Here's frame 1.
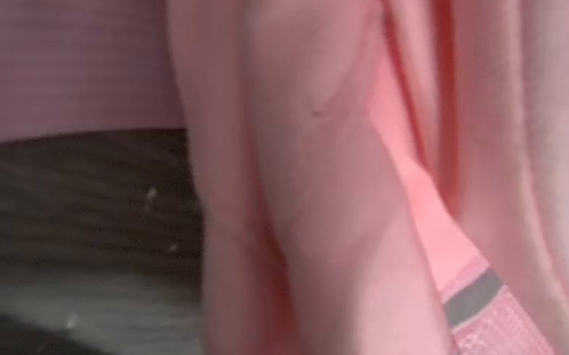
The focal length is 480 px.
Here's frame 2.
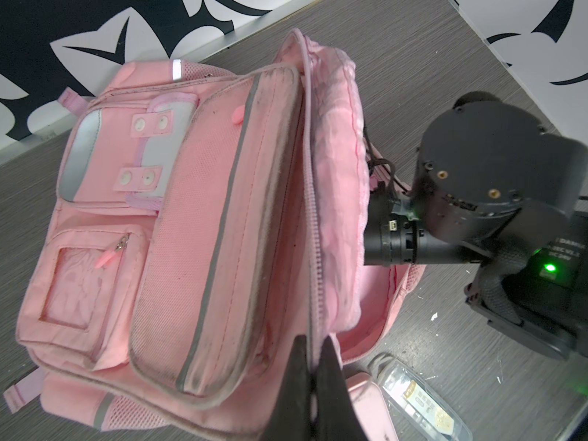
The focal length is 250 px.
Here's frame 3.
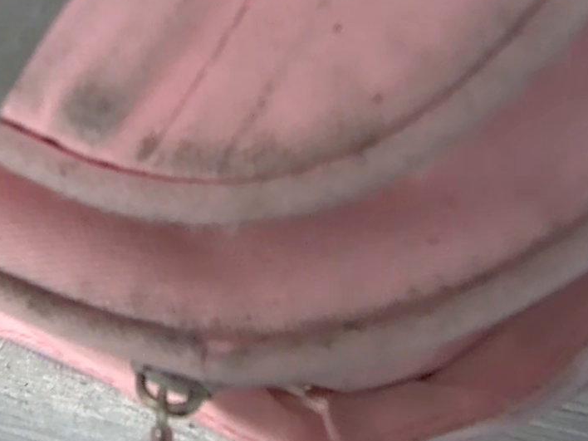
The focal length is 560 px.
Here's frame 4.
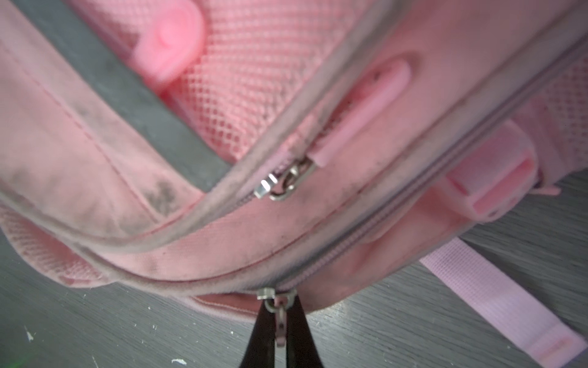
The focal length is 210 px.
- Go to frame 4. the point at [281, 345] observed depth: 7.9 centimeters
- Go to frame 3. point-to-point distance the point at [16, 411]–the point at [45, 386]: 1.4 centimeters
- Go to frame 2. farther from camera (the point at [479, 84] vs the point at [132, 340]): the point at [479, 84]
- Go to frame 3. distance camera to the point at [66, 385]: 17.9 centimeters
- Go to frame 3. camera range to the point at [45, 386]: 17.9 centimeters
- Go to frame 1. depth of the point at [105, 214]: 8.0 centimeters
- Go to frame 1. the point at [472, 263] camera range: 11.7 centimeters
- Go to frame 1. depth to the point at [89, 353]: 8.6 centimeters
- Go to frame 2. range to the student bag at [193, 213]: 19.2 centimeters
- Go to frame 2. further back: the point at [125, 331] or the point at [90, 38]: the point at [90, 38]
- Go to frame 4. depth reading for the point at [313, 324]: 15.4 centimeters
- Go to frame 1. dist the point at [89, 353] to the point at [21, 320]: 1.6 centimeters
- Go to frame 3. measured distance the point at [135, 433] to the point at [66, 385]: 2.8 centimeters
